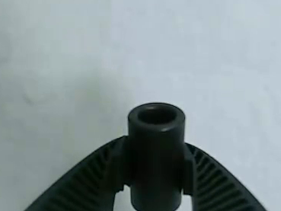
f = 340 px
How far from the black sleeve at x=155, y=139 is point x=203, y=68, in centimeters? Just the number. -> 6.6
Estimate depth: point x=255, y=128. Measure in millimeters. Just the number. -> 162
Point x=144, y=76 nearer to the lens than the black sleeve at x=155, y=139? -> no
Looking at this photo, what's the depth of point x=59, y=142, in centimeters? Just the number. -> 16.6
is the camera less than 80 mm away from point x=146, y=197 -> no
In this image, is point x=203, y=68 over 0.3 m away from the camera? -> no
